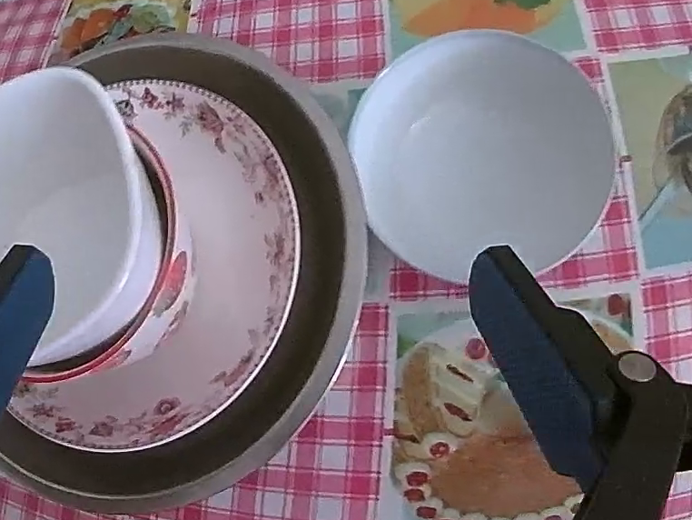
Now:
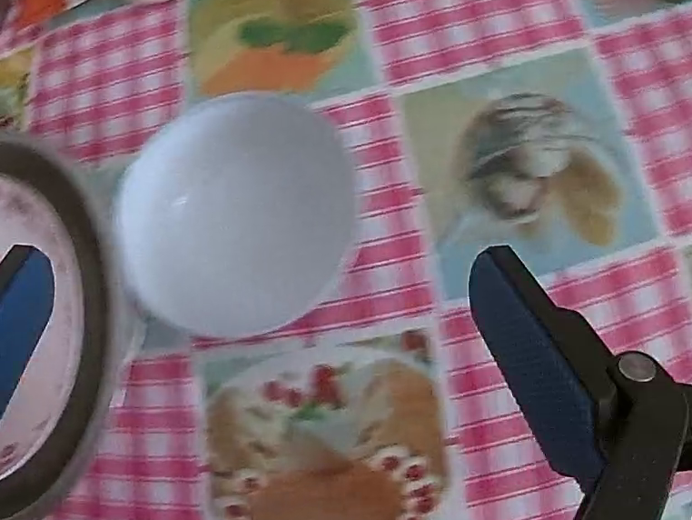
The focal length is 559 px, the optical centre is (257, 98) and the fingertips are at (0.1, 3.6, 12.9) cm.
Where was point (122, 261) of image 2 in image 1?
[359, 190]
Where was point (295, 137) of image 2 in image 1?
[550, 83]
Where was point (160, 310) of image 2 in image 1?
[395, 248]
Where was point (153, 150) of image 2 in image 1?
[390, 77]
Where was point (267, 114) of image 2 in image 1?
[520, 55]
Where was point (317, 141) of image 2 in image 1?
[574, 90]
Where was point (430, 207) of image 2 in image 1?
[634, 175]
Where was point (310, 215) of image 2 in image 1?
[561, 163]
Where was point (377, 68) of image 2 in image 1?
[587, 33]
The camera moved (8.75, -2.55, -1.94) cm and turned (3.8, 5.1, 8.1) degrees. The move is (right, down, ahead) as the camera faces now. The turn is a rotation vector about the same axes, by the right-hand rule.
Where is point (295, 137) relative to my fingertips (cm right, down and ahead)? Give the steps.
In image 1: (550, 83)
Lens distortion: too large to triangulate
Estimated depth ≈ 25.7 cm
Right of the camera = (x − centre x) × depth ÷ focal length = (295 − 257) × 25.7 ÷ 559 = 1.7 cm
Down from the camera = (y − centre y) × depth ÷ focal length = (137 − 98) × 25.7 ÷ 559 = 1.8 cm
Offset = (right, down, depth) − fingertips = (1.7, 1.8, 25.7) − (0.1, 3.6, 12.9) = (1.6, -1.8, 12.8) cm
Is that point where the fingertips would close? no
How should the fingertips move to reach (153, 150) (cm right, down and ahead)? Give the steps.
In image 1: (390, 77)
Lens distortion: small
With the camera's turn undone = (390, 77) rotated by (-3.8, -5.1, -8.1) degrees = (337, 99)
Parallax in x = 337 − 153 = 184 px
Pixels from centre = 337 − 257 = 80 px
Depth = (focal length × move right − pixels from centre × move ahead) ÷ parallax = (559 × 8.75 − 80 × (-1.94)) ÷ 184 = (4891.25 − (-155.2)) ÷ 184 = 5046.45 ÷ 184 = 27.4 cm
Right of the camera = (x − centre x) × depth ÷ focal length = (153 − 257) × 27.4 ÷ 559 = -5.1 cm
Down from the camera = (y − centre y) × depth ÷ focal length = (150 − 98) × 27.4 ÷ 559 = 2.5 cm
Offset = (right, down, depth) − fingertips = (-5.1, 2.5, 27.4) − (0.1, 3.6, 12.9) = (-5.2, -1.1, 14.5) cm
Is that point where the fingertips would close? no
